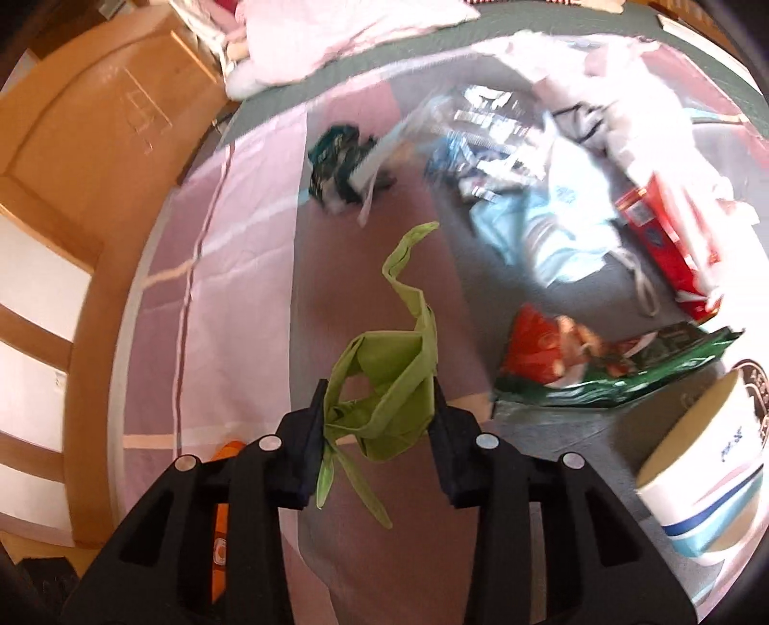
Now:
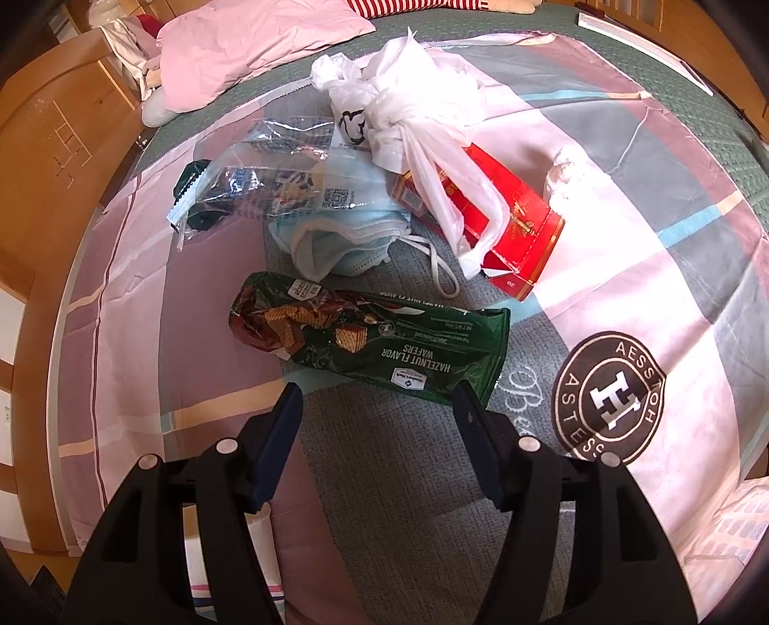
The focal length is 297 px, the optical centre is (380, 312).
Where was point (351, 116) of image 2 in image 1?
[588, 110]
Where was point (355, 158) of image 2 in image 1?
[581, 155]
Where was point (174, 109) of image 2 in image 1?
[266, 81]
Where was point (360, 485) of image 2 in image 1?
hidden
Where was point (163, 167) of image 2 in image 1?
[263, 136]
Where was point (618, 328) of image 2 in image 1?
[753, 358]
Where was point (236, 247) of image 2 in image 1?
[402, 229]
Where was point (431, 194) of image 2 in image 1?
[685, 221]
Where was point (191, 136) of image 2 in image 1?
[295, 106]
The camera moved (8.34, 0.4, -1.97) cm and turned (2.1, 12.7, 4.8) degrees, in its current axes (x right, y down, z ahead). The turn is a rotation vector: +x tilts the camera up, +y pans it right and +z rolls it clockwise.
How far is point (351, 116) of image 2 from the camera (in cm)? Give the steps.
Match in image 1: (588, 110)
Lens distortion: too large to triangulate
Depth by eye ≈ 13.2 cm
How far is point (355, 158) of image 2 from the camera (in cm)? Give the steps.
Match in image 1: (581, 155)
Lens distortion: too large to triangulate
Depth by eye ≈ 15.4 cm
